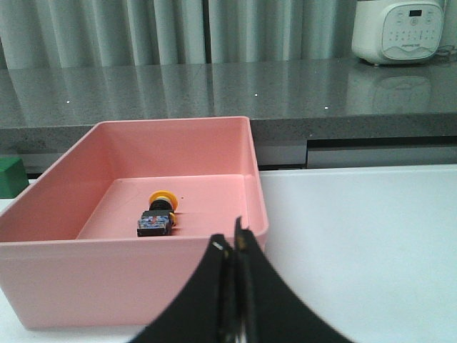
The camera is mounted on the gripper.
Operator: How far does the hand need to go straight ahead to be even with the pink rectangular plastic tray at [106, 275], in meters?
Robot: The pink rectangular plastic tray at [106, 275]: 0.142 meters.
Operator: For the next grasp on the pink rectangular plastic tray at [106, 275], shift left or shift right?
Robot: The pink rectangular plastic tray at [106, 275]? left.
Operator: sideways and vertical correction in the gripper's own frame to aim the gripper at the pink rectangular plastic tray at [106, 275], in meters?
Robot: Shift 0.103 meters to the left and 0.118 meters down.
